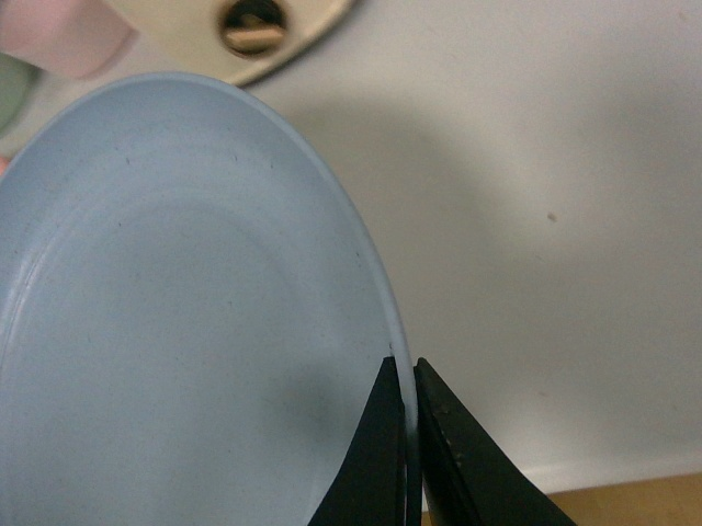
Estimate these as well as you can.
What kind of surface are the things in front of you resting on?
A smooth white surface
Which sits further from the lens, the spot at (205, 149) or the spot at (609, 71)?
The spot at (609, 71)
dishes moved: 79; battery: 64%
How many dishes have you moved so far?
I have moved 79 dishes so far.
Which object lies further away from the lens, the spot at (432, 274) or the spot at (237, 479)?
The spot at (432, 274)
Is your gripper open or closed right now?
Closed on the rim of a dish
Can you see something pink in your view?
Yes, there is a pink object near the top left corner.
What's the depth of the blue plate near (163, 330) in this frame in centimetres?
15.2 centimetres
